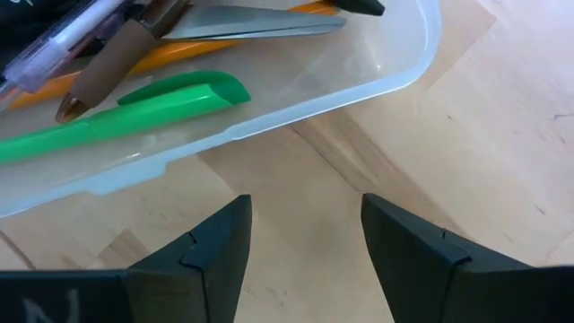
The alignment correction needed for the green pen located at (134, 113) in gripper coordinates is 0.07 meters to the left and 0.03 meters up.
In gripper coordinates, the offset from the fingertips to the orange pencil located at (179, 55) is 0.05 meters to the left, 0.05 meters up and 0.03 meters forward.
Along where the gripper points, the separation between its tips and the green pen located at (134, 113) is 0.02 meters.
